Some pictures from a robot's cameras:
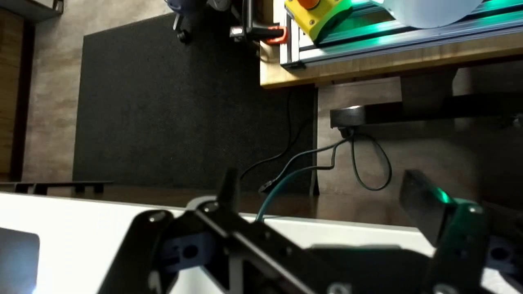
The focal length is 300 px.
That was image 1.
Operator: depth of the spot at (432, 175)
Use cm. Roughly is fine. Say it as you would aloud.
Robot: one hundred twelve centimetres
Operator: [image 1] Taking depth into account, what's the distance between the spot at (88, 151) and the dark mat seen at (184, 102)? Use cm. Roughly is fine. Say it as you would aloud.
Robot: eighty-four centimetres
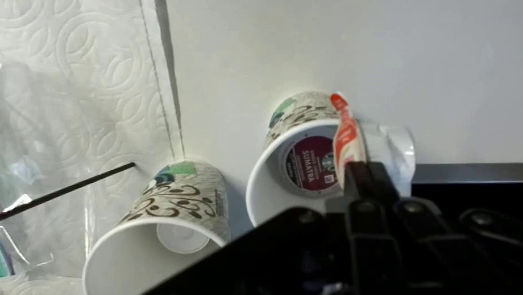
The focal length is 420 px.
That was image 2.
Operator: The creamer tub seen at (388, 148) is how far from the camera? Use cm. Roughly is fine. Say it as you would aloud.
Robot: seventeen centimetres
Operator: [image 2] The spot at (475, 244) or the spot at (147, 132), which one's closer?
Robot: the spot at (475, 244)
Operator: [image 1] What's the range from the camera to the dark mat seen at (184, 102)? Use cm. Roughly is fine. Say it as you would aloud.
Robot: one hundred seventy centimetres
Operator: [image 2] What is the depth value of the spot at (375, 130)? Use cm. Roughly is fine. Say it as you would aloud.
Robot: eighteen centimetres
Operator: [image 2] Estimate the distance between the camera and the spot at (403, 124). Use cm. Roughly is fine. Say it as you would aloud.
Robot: thirty-three centimetres
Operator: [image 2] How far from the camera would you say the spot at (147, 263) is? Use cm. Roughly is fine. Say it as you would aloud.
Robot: twenty-nine centimetres
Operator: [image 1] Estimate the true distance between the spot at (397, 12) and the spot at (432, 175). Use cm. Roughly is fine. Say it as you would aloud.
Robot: eighty-five centimetres
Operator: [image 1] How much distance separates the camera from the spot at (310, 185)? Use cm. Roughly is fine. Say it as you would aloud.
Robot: one hundred thirty-two centimetres
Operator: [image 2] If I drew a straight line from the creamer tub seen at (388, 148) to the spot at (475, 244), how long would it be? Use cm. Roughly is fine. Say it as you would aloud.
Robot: eight centimetres
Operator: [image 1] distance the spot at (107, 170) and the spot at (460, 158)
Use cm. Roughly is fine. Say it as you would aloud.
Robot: one hundred ninety-one centimetres
